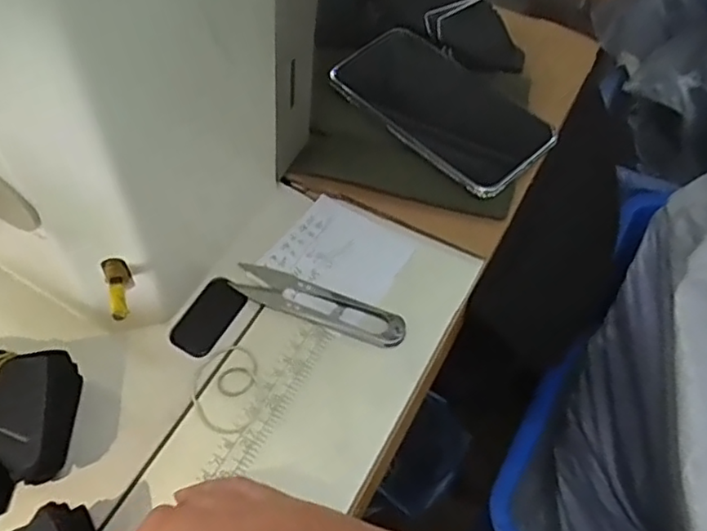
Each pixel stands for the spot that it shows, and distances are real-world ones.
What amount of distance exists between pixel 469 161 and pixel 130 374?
25.7 cm

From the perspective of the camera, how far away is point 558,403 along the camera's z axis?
0.72m

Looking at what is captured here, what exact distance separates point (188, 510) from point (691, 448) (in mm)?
308

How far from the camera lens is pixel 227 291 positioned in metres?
0.41

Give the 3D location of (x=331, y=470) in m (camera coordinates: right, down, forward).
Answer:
(-0.012, 0.112, 0.342)

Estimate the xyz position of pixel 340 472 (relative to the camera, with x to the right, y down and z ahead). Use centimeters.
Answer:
(-0.7, 11.3, 34.0)

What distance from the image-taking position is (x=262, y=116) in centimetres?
36.9

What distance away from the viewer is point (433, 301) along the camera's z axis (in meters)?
0.39

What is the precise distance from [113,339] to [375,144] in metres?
0.22

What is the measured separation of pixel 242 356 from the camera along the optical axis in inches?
14.94

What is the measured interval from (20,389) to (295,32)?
24.5 cm

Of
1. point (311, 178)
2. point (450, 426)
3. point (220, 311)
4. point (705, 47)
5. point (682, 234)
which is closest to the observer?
point (220, 311)

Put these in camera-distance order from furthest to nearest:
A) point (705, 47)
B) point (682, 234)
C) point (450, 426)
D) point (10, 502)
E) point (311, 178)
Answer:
point (705, 47) → point (450, 426) → point (682, 234) → point (311, 178) → point (10, 502)

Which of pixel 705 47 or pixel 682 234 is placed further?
pixel 705 47

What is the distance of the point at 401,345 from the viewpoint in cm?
37.7

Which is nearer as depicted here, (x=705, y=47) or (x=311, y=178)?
(x=311, y=178)

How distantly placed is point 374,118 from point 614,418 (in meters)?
0.40

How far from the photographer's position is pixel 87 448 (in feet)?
1.15

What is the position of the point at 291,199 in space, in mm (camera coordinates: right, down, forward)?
(-44, -47, 444)

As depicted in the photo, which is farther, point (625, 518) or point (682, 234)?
point (625, 518)

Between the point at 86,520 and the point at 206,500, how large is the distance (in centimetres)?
7.5

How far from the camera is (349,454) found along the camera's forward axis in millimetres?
346

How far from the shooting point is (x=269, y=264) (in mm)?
418
